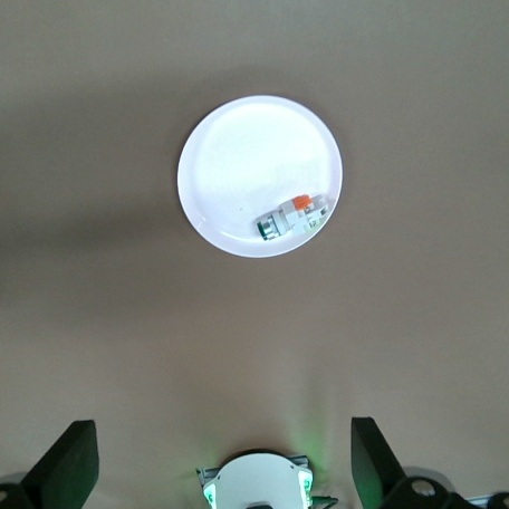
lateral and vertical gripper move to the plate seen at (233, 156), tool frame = 0.007 m left; 0.148 m up
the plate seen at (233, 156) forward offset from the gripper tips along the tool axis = 0.338 m
